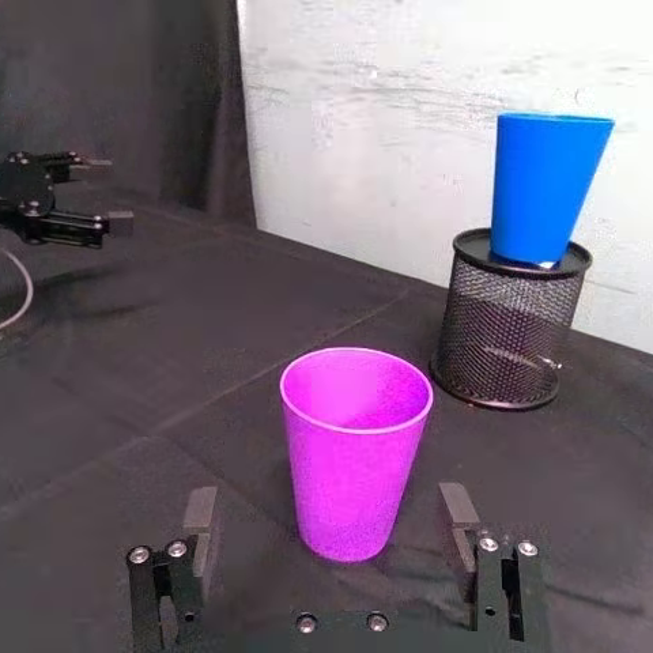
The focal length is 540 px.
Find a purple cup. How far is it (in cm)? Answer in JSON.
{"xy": [358, 404], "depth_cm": 26.2}
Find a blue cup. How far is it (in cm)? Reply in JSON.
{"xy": [548, 155], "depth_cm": 29.1}
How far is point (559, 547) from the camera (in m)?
0.252
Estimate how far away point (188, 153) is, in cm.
95.9
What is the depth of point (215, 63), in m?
0.941
